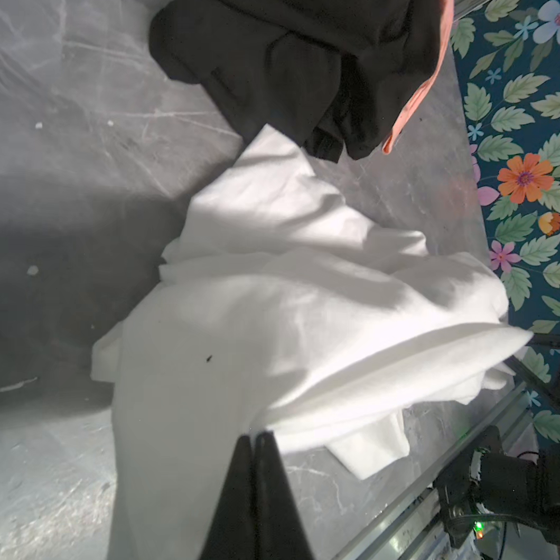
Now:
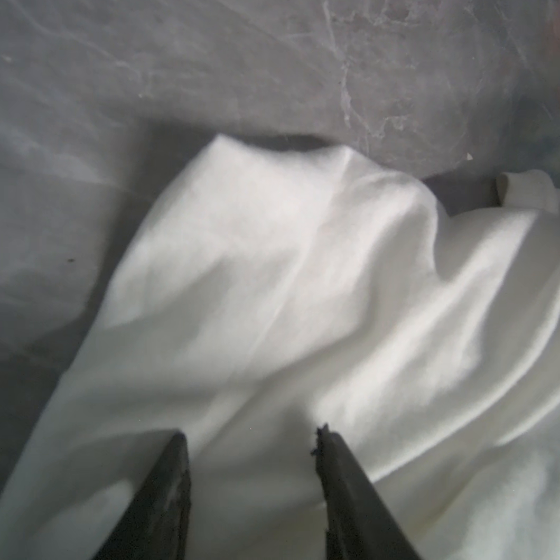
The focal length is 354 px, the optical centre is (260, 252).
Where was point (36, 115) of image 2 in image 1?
[182, 197]
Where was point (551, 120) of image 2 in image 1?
hidden
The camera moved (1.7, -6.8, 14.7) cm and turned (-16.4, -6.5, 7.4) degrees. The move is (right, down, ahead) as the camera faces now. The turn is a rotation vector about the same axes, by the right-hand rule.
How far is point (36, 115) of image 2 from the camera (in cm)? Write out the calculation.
Match in image 1: (182, 197)
Lens distortion: small, but non-square pixels can throw off triangulation
Estimated depth ≈ 8.2 cm
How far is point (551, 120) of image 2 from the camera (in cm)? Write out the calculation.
Match in image 1: hidden, so can't triangulate
Estimated depth ≈ 25.9 cm
